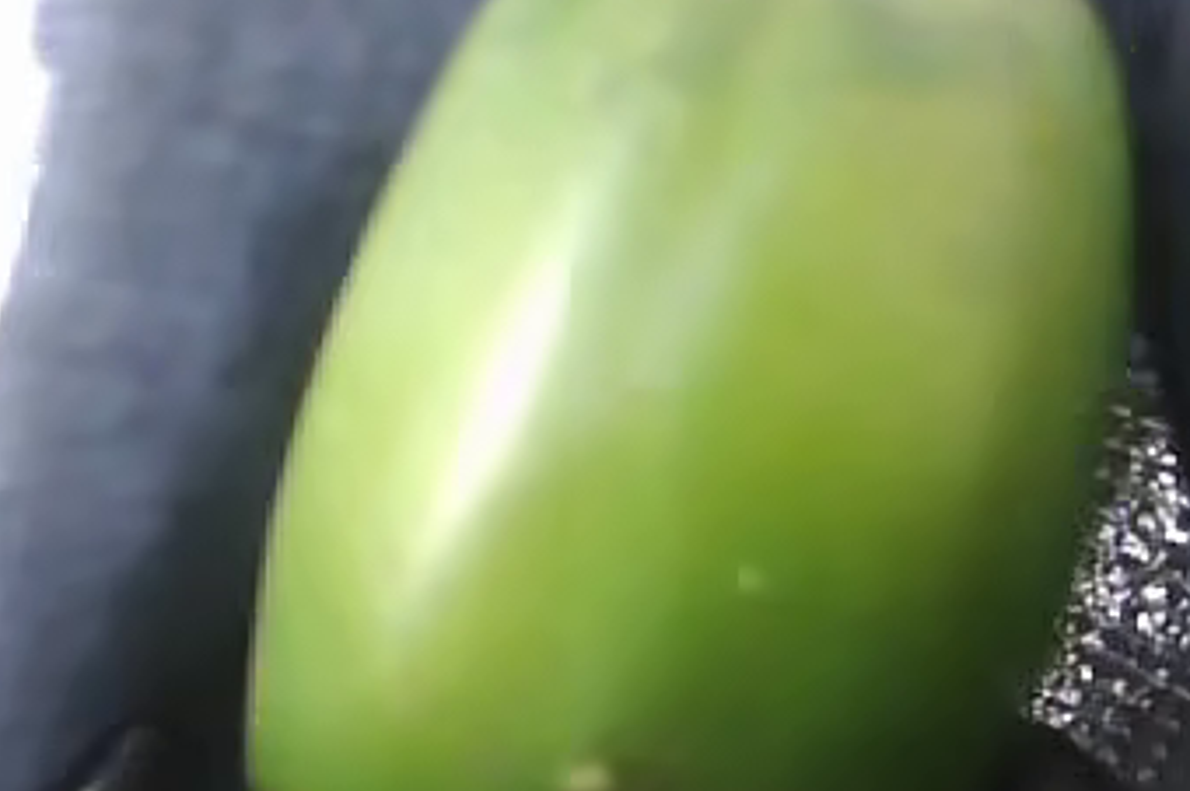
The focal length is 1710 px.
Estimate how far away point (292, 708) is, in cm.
10.0
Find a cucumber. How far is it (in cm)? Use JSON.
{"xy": [684, 505], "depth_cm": 8.6}
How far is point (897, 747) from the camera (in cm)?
9.5
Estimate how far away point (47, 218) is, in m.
0.108
